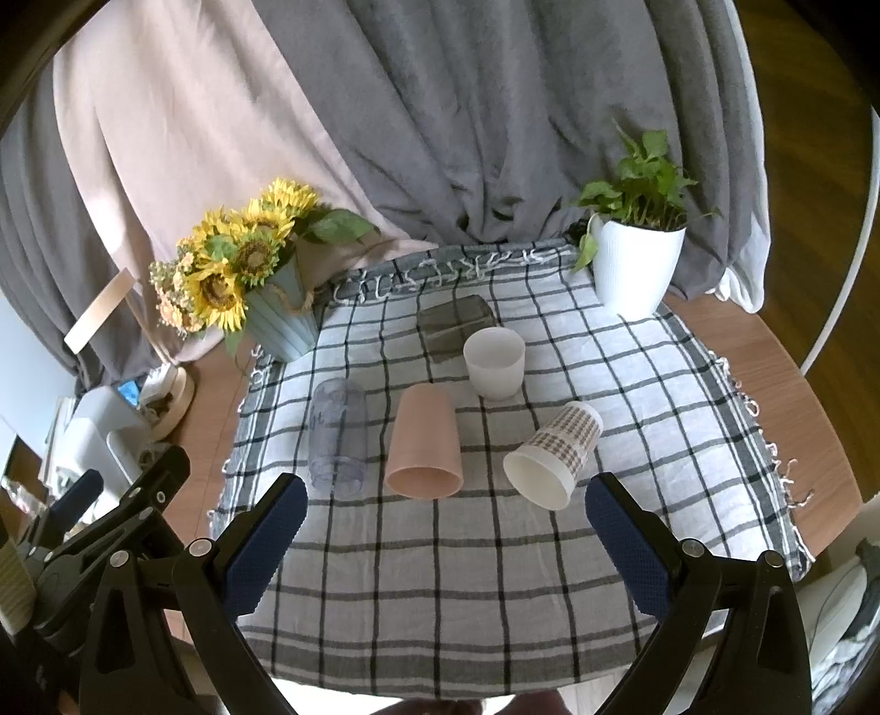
The physical width of the pink cup at 424,446 comes out to 6.6 centimetres.
The camera is separated from the sunflower vase at 274,308 by 43.8 centimetres.
Edge to edge, the white cup at 493,362 spans 6.4 centimetres.
Of the white cup at 493,362 and the checked paper cup at 556,454, the one nearer the lens is the checked paper cup.
Comparing the white plant pot at 633,270 and the pink cup at 424,446, the more distant object is the white plant pot.
The photo places the checked cloth at 440,578 at a depth of 27.7 centimetres.
The estimate for the length of the pink cup at 424,446 is 12.1 centimetres.
